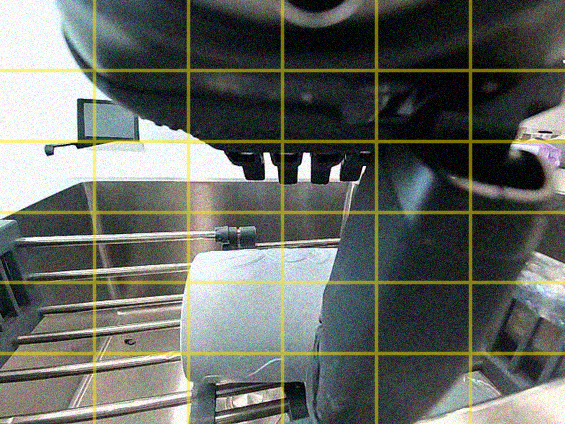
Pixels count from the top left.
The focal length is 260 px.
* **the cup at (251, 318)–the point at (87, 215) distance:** 347 mm
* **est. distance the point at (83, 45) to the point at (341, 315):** 76 mm
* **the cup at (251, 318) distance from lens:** 129 mm
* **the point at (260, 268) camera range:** 144 mm
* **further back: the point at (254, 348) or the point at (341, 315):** the point at (254, 348)
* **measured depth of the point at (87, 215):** 355 mm
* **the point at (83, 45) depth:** 42 mm
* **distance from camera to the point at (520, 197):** 41 mm
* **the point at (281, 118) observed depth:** 52 mm
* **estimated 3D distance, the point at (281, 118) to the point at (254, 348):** 112 mm
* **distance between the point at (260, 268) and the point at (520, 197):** 119 mm
